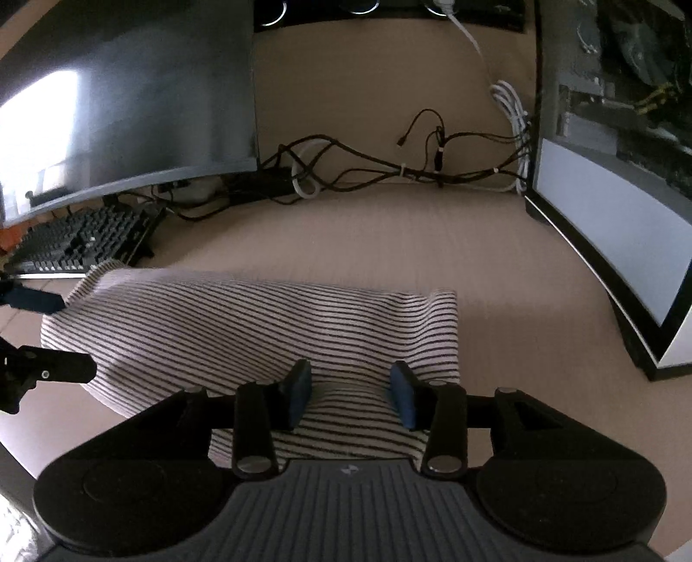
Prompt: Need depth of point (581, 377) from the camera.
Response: About 18.8 centimetres.

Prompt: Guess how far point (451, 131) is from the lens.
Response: About 45.3 centimetres.

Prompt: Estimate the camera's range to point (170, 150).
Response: About 32.3 centimetres.

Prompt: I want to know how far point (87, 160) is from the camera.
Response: About 33.5 centimetres.

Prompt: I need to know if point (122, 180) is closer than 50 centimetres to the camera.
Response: Yep.

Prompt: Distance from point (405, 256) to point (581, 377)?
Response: About 20.8 centimetres.

